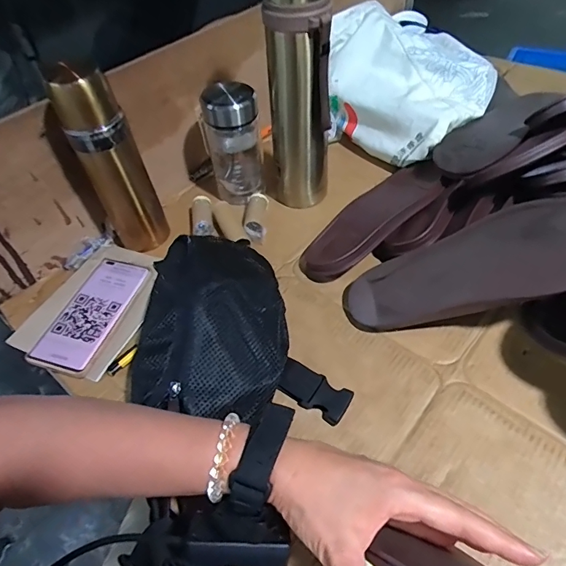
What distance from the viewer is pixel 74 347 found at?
48.2 centimetres

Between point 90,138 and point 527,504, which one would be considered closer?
point 527,504

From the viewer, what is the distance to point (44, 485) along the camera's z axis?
27.5 centimetres

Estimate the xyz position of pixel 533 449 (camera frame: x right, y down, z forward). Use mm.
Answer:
(233, 154, 389)

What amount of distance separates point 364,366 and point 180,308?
8.09 inches

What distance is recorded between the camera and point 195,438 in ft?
0.918

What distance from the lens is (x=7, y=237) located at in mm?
523

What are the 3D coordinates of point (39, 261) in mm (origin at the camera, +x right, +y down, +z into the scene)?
(-328, -29, 563)

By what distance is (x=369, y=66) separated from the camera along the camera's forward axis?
0.684 meters

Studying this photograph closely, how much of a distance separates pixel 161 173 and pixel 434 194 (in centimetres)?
41.1

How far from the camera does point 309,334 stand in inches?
18.93

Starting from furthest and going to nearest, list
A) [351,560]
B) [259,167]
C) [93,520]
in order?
[93,520]
[259,167]
[351,560]

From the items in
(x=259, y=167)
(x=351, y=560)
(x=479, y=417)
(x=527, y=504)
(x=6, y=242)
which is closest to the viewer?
(x=351, y=560)

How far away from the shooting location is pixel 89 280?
0.550 meters

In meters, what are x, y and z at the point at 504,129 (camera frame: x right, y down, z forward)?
(0.315, -0.218, 0.596)

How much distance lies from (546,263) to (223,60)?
55.5cm

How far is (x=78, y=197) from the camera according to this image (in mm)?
566

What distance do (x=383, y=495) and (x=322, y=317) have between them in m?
0.258

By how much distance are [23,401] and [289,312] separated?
28.0 centimetres

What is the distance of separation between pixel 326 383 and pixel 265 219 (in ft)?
0.897

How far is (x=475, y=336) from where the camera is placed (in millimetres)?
473

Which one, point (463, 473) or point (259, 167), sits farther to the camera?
point (259, 167)

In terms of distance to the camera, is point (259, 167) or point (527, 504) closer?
point (527, 504)
